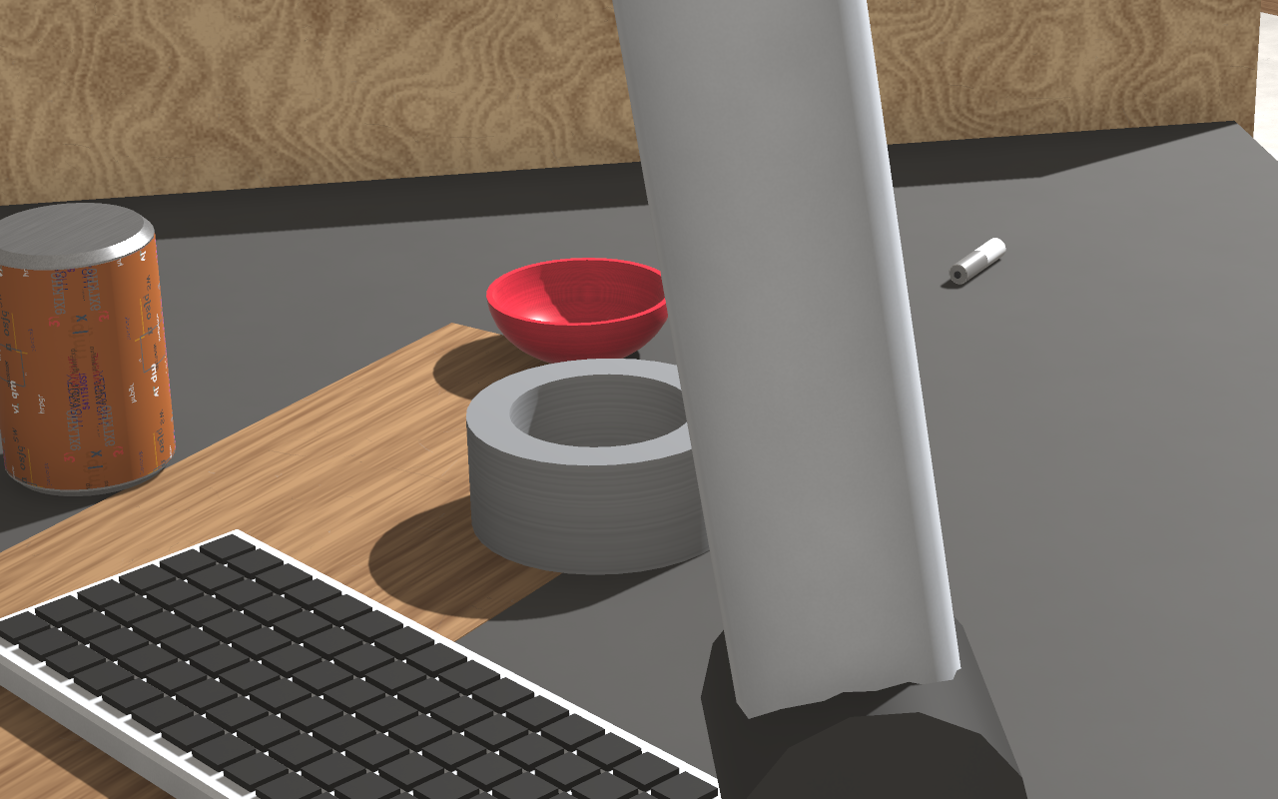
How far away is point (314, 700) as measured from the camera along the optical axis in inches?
41.54

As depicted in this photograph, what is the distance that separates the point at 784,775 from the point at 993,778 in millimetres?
52

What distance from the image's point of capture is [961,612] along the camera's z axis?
1143 millimetres

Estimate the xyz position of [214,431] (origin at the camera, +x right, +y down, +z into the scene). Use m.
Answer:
(-0.191, 0.015, 1.324)

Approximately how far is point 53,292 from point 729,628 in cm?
55.3

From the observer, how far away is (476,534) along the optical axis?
121.5cm

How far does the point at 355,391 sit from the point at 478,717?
1.148ft

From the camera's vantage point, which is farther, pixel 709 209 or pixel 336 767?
pixel 336 767

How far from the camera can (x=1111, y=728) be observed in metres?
1.056

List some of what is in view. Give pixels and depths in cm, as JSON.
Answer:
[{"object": "bowl", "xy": [579, 302], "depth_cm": 142.6}, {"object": "battery", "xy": [976, 261], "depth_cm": 147.4}]

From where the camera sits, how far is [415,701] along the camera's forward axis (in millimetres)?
1053

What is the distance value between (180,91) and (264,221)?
91mm

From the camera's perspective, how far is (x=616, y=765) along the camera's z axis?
1.011 m

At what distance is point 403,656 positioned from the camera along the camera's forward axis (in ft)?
3.568

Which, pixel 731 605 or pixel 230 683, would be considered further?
pixel 230 683

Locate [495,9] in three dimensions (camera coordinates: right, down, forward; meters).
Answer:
(-0.079, -0.214, 1.615)

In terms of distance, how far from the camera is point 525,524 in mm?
1182

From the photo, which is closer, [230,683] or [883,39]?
[230,683]
